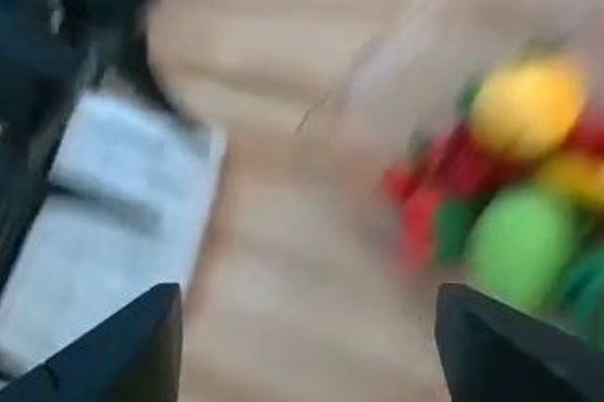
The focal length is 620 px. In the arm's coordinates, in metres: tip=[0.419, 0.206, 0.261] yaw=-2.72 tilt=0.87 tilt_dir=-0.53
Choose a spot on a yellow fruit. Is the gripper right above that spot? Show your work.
Yellow fruit: at (527, 106)
Spot straight below the gripper: (576, 370)
Gap right in the image ≈ 0.005 m (measured in the arm's xy plane; from this camera angle, the point appears left of the landing spot)
Gap up in the image ≈ 0.123 m
Image right, in the arm's axes = (cos(yaw), sin(yaw)) = (cos(-2.72), sin(-2.72)) = (-0.912, -0.409)
Image up, in the arm's axes = (-sin(yaw), cos(yaw)) = (0.409, -0.912)
Move = gap right × image right + gap up × image up = 0.005 × (-0.912, -0.409) + 0.123 × (0.409, -0.912) = (0.046, -0.114) m
New position = tip + move = (0.419, 0.206) + (0.046, -0.114) = (0.465, 0.092) m
Distance to move = √(0.046² + (-0.114)²) = 0.123 m
Lined up (within 0.02 m)? 0.123 ≥ 0.02, so no
